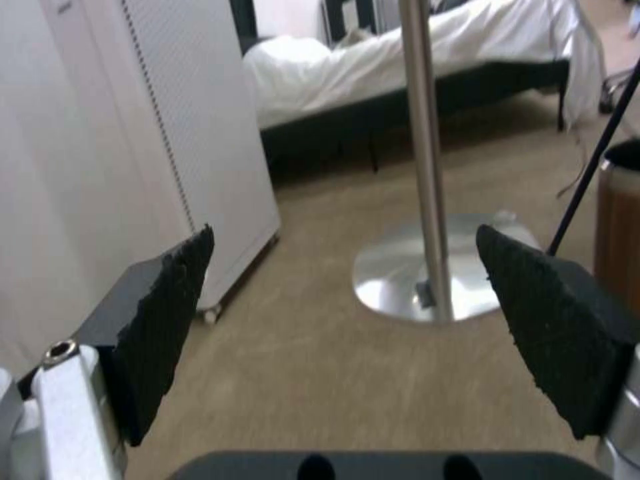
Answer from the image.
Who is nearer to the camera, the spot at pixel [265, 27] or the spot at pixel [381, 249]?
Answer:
The spot at pixel [381, 249].
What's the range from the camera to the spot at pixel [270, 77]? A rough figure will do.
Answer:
Approx. 2.0 metres.
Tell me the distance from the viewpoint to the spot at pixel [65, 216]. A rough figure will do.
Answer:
Approx. 1.2 metres.
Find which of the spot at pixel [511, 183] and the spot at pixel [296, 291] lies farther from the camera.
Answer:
The spot at pixel [511, 183].
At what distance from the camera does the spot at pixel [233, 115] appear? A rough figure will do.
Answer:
Approx. 1.2 metres.
